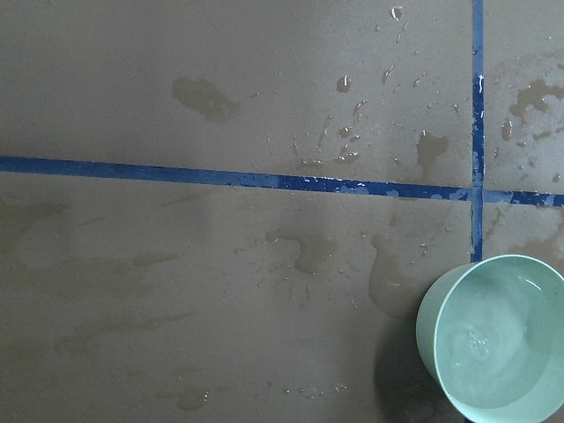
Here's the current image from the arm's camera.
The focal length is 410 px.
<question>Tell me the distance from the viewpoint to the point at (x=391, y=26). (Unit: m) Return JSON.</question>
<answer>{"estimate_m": 0.317}</answer>
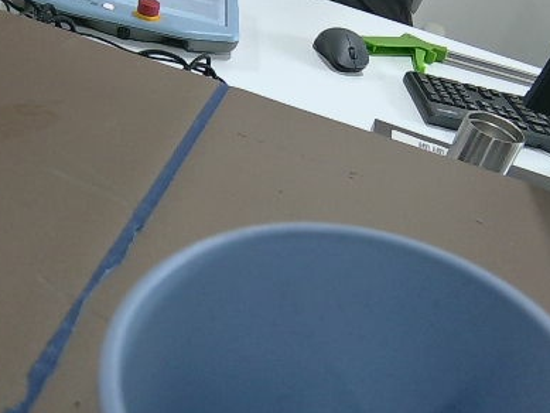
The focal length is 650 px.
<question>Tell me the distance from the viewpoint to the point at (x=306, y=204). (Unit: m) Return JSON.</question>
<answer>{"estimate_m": 0.454}</answer>
